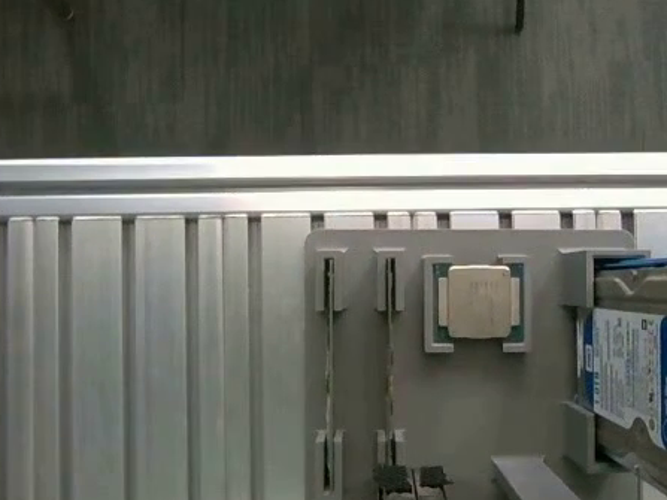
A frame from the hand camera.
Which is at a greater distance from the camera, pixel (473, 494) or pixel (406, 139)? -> pixel (406, 139)
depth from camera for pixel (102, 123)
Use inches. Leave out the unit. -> 48.8
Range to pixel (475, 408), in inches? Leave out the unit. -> 14.0
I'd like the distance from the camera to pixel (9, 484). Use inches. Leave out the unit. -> 14.8
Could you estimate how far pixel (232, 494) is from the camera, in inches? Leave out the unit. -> 14.5
